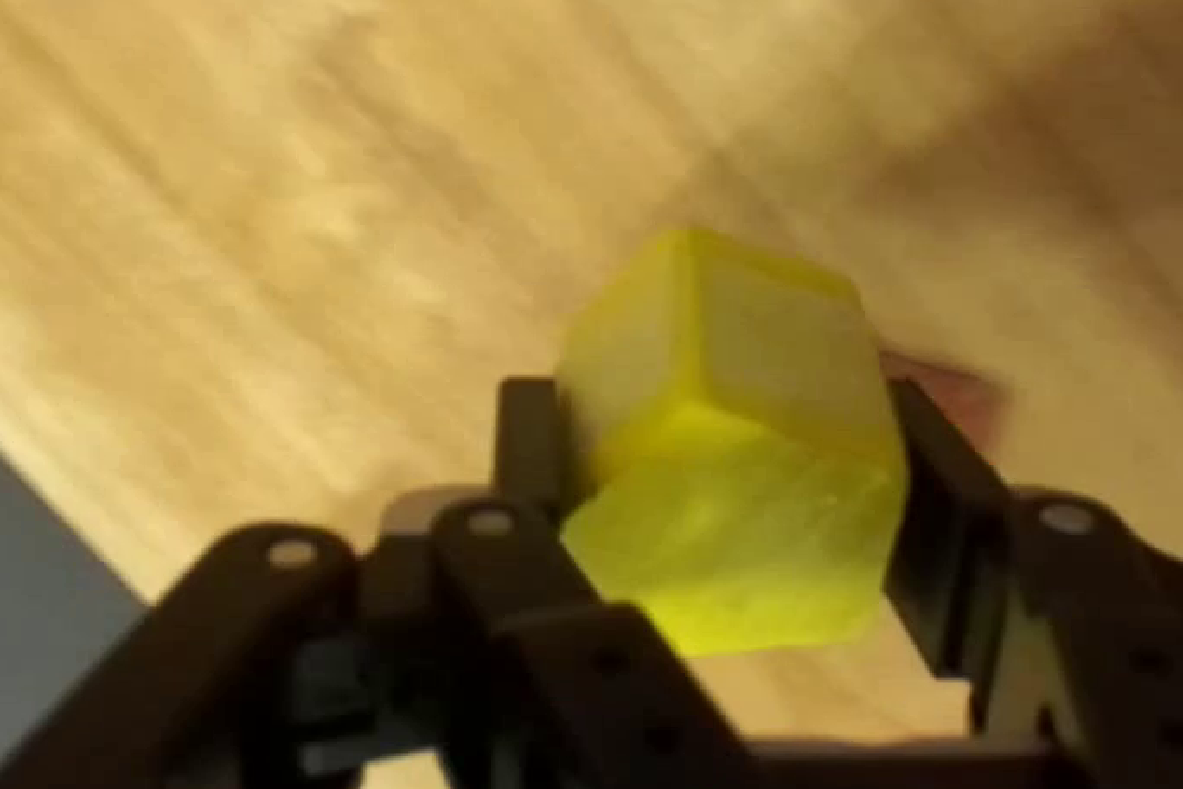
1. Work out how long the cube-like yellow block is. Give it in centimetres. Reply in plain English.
The actual length of the cube-like yellow block is close to 5.6 cm.
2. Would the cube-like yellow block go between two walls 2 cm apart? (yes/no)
no
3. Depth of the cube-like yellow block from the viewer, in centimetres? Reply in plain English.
The distance between the lens and the cube-like yellow block is 14.0 cm.
